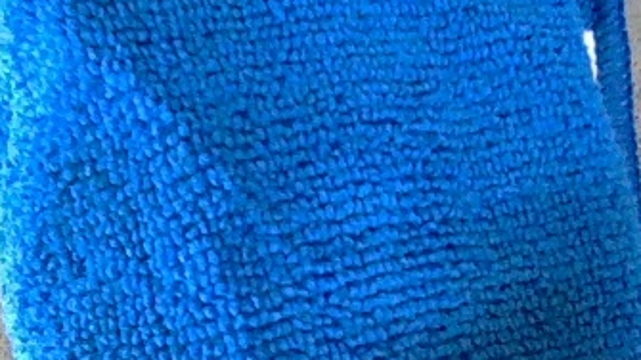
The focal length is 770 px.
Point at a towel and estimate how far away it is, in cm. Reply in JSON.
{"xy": [316, 228], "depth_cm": 9.4}
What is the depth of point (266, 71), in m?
0.097
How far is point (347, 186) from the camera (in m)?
0.097
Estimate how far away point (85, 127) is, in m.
0.091
